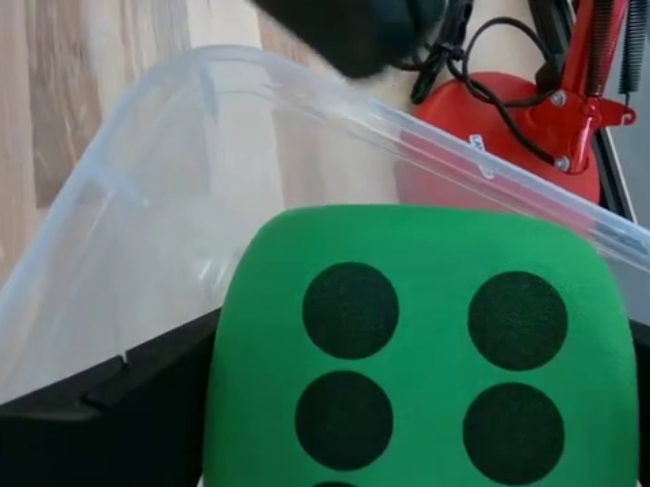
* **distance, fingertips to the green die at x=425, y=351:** 4 centimeters.
